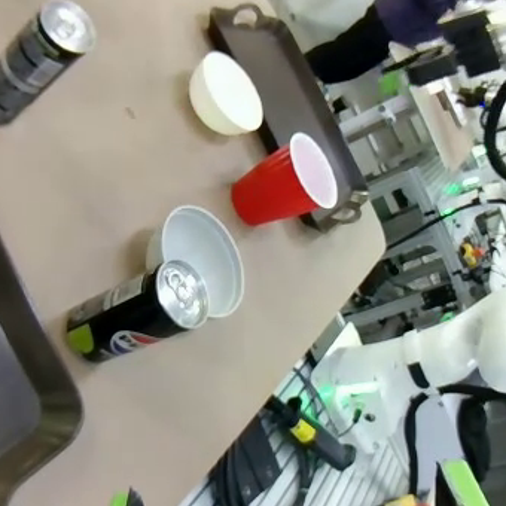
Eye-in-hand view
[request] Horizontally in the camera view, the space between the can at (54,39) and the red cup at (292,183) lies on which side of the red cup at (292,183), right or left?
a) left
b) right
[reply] a
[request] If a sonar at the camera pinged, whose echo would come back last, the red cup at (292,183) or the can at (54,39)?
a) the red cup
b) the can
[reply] a
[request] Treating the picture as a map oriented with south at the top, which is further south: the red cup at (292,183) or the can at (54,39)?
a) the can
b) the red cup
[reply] a
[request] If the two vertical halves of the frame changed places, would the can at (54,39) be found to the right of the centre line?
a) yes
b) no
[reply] a
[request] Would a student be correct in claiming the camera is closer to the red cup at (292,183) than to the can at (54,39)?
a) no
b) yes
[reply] a
